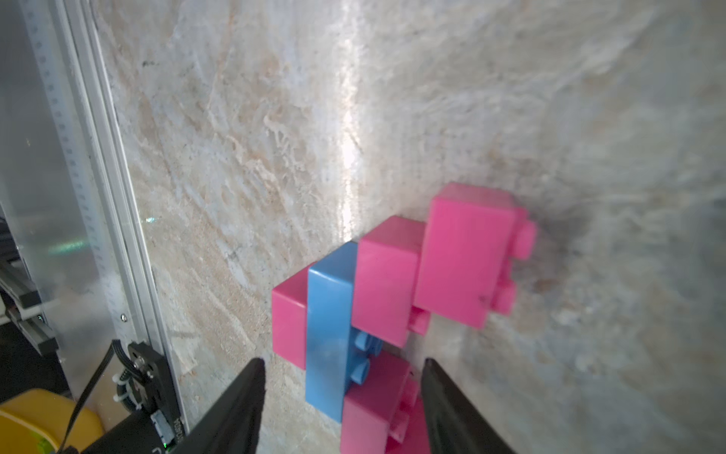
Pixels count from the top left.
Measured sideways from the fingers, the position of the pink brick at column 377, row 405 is 1.1 cm to the right.
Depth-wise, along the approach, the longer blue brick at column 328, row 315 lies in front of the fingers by 0.7 cm.
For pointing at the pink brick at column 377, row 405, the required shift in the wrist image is down.
